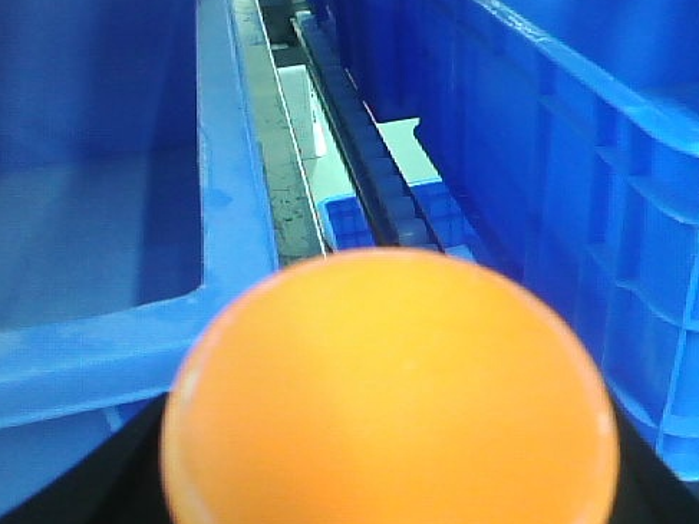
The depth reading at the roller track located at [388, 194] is 0.542 metres.
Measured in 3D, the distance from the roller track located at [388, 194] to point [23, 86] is 0.303 metres.
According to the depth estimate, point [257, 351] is 0.086 metres from the camera.
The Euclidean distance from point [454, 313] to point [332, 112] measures 0.627 metres.
